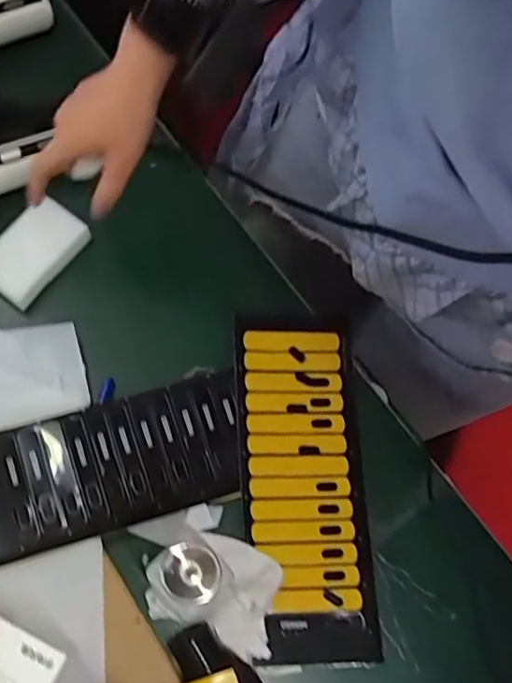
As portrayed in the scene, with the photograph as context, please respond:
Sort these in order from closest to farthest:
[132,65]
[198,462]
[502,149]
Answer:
1. [502,149]
2. [132,65]
3. [198,462]

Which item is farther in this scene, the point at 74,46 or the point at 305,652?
the point at 74,46

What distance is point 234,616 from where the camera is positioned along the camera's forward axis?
457 mm

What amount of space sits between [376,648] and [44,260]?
18.10 inches

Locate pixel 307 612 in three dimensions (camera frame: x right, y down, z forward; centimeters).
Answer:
(4.3, 23.3, 47.7)

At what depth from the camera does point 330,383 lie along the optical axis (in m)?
0.559

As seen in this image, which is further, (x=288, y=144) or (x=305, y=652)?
(x=288, y=144)

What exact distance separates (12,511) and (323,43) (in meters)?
0.441

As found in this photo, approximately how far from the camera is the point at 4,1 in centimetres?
64.7

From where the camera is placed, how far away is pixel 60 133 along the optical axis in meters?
0.469

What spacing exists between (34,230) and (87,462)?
23.1 centimetres

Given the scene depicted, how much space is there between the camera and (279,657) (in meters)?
0.455

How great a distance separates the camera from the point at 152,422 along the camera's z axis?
1.665ft

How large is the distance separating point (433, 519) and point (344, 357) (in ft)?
0.552

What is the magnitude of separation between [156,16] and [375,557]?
0.448m

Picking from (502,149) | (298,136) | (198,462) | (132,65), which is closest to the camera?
(502,149)

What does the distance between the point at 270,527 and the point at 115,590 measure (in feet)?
0.471

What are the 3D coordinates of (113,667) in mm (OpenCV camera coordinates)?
(-110, 253, 410)

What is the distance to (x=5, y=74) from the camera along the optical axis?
0.652 m

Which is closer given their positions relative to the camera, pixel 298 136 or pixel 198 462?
pixel 198 462

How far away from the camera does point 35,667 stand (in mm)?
354

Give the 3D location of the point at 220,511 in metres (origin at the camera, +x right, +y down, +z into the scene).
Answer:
(-0.033, 0.152, 0.496)

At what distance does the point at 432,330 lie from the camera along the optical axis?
57.6 centimetres
